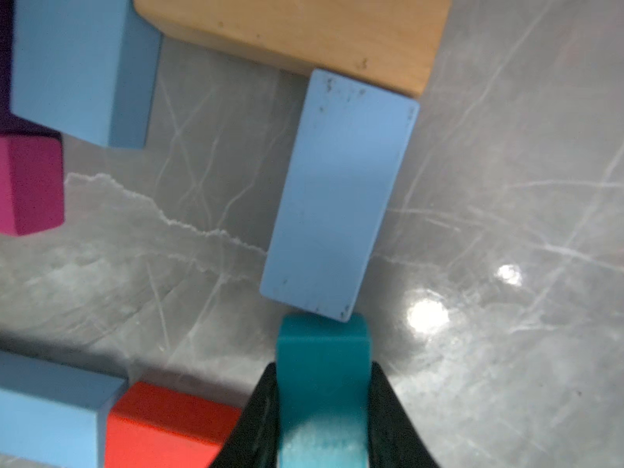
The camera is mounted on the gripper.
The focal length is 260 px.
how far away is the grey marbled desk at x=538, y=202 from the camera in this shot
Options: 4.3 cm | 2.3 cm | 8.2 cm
8.2 cm

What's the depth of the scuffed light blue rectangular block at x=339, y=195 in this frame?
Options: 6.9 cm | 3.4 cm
6.9 cm

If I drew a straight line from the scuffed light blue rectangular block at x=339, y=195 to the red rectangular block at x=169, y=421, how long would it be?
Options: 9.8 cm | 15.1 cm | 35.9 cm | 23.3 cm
9.8 cm

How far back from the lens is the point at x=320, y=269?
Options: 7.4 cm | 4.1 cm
7.4 cm

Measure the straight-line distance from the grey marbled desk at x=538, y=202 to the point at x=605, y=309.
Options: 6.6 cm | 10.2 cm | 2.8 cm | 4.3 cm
4.3 cm

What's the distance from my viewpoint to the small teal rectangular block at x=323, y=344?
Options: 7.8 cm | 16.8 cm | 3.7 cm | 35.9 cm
7.8 cm

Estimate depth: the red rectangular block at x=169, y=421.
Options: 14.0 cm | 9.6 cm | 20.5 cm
9.6 cm

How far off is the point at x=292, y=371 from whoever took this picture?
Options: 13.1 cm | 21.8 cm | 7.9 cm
7.9 cm

